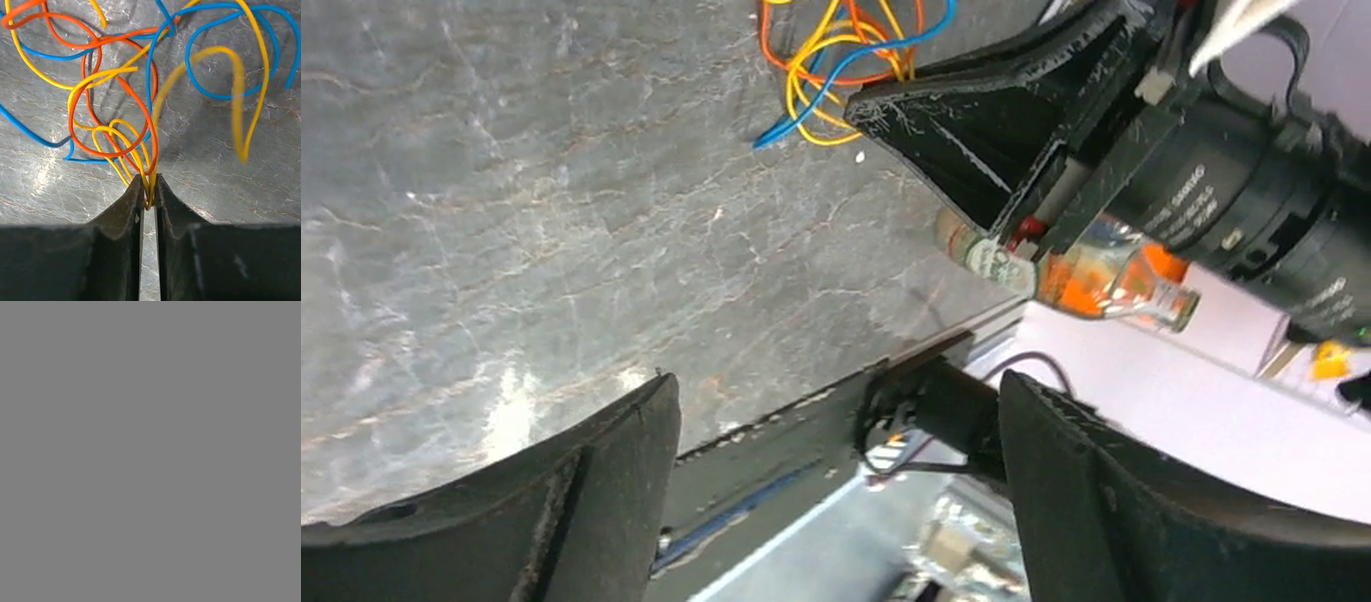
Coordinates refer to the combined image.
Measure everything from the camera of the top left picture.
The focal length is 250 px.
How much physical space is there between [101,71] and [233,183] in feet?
0.344

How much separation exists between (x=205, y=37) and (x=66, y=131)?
0.331ft

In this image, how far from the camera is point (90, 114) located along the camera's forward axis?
0.483 ft

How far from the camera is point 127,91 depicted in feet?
0.448

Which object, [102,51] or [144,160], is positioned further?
[144,160]

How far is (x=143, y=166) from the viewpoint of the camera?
0.532 ft

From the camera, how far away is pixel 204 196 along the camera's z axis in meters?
0.166

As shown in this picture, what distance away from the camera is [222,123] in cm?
13.5

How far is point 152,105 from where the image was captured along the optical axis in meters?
0.138

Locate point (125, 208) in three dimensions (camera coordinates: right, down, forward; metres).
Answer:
(-0.009, 0.022, 0.093)

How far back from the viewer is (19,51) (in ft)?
0.437

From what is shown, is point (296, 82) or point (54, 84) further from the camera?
point (54, 84)

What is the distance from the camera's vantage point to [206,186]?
0.161m

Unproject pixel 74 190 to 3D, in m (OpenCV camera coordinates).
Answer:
(-0.058, 0.031, 0.188)

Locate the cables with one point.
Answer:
(109,94)

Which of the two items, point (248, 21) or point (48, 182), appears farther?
point (48, 182)

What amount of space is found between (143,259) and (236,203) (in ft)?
0.347
